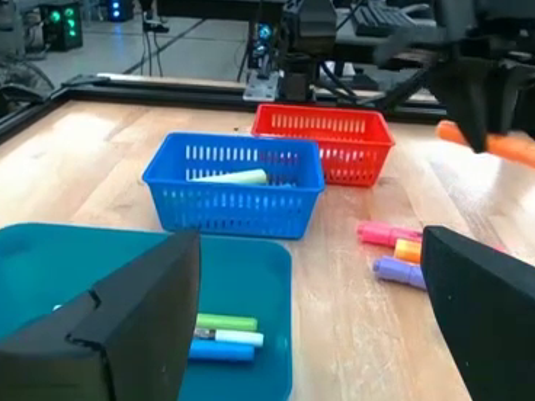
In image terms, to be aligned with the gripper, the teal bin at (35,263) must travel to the right.
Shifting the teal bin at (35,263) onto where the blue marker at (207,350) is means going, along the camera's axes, 11.4 centimetres right, 4.6 centimetres down and 2.5 centimetres back.
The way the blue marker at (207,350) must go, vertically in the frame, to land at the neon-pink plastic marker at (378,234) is up.
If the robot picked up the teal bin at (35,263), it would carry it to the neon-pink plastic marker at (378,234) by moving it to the right in the frame.
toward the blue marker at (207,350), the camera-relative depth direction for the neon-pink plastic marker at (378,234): closer
